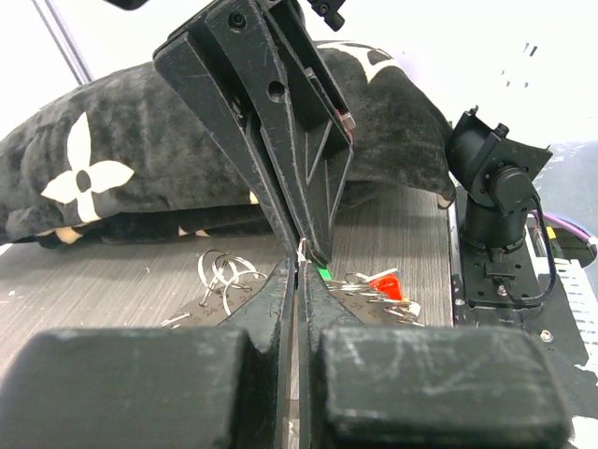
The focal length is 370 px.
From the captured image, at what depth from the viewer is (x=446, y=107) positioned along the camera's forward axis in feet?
2.161

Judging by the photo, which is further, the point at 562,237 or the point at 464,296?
the point at 562,237

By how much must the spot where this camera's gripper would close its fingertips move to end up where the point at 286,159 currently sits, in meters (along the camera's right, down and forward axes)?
(-0.003, -0.046, 0.014)

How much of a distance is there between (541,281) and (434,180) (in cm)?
15.8

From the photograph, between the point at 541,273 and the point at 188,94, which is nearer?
the point at 188,94

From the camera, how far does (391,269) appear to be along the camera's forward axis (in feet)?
1.403

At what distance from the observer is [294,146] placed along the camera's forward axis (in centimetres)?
16.3

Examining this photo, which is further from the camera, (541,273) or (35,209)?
(35,209)

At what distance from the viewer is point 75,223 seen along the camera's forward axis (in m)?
0.488

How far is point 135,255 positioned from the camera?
0.540m

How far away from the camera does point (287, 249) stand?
16.8cm

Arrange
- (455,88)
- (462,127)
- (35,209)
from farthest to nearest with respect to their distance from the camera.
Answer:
(455,88) → (35,209) → (462,127)

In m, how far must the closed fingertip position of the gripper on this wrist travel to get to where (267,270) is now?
0.323

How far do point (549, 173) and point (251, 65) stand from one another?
0.510 metres

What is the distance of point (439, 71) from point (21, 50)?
2.463 ft

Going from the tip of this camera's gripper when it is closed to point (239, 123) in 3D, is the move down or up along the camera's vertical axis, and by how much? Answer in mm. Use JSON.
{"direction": "up", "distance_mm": 64}

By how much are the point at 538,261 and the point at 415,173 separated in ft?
0.580

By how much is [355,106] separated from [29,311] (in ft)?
1.643

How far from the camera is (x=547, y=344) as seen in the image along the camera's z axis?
32.7 centimetres

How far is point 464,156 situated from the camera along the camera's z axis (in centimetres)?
35.4

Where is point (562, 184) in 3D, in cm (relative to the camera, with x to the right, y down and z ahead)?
(35.4, -5.5, 48.6)

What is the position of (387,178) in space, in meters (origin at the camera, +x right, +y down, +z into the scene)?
(0.084, -0.046, 0.350)

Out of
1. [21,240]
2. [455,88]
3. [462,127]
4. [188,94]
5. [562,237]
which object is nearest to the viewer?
[188,94]

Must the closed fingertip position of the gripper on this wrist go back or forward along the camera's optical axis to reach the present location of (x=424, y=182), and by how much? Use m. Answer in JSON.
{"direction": "forward", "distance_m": 0.203}

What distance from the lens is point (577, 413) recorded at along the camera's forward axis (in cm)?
28.3

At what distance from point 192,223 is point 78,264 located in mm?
212

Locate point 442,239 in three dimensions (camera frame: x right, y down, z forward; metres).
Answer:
(0.177, 0.017, 0.452)
